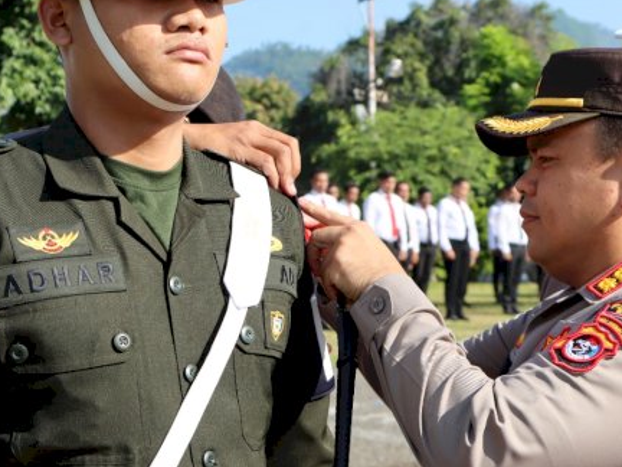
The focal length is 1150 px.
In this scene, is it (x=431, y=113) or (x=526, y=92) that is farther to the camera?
(x=526, y=92)

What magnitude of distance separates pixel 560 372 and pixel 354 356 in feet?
1.81

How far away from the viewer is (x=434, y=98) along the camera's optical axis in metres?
47.0

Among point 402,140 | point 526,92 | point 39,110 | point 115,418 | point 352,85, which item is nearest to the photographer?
point 115,418

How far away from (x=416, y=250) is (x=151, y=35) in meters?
15.7

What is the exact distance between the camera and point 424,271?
713 inches

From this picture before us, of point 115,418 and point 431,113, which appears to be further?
point 431,113

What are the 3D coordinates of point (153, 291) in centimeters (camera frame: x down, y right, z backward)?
(11, -29, -214)

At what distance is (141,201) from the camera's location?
88.7 inches

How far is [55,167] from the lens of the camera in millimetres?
2155

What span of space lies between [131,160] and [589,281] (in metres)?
0.96

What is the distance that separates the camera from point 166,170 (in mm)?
2311

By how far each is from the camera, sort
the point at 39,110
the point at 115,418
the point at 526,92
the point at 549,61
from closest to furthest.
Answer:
the point at 115,418 < the point at 549,61 < the point at 39,110 < the point at 526,92

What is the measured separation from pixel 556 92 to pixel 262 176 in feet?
2.11

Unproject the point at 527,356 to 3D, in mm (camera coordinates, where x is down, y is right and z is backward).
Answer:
(249, 438, -2354)

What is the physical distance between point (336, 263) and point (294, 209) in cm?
18

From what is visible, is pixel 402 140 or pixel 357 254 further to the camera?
pixel 402 140

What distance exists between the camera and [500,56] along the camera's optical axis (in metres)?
38.8

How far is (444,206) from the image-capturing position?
59.3ft

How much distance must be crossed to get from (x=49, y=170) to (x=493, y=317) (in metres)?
15.5

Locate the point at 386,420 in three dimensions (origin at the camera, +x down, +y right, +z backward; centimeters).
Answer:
(141, 57, -880)

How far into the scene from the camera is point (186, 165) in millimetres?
2363

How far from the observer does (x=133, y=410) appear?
2050 mm
